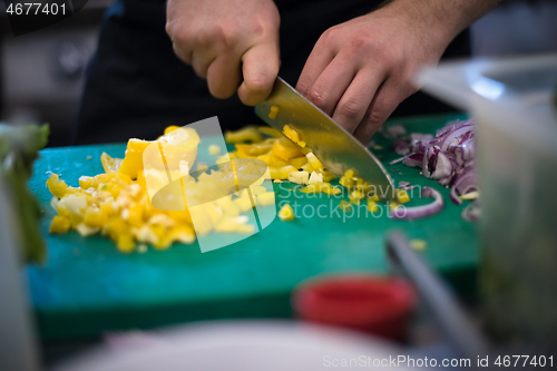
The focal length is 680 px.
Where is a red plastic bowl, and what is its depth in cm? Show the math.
Position in the image: (357, 303)
Edges: (292, 296), (413, 308)
Size in pixels = √((413 − 292)² + (308 − 296)²) = 122 px
Physical size ≈ 9.6 cm
Distance = focal length × physical size ÷ size in pixels = 680 × 9.6 ÷ 122 = 53.5 cm
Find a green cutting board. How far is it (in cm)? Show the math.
Position in the image: (231, 269)
Edges: (30, 279), (471, 225)
Size in pixels = √((471 − 30)² + (279 − 225)²) = 444 px
Physical size ≈ 43.6 cm
Distance = focal length × physical size ÷ size in pixels = 680 × 43.6 ÷ 444 = 66.8 cm
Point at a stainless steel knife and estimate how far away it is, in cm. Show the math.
Position in the image: (323, 136)
Edges: (270, 96), (393, 188)
Size in pixels = √((393 − 270)² + (188 − 96)²) = 154 px
Physical size ≈ 19.1 cm
Distance = focal length × physical size ÷ size in pixels = 680 × 19.1 ÷ 154 = 84.3 cm
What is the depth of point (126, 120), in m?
1.161
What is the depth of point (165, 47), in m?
1.143
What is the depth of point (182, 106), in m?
1.139
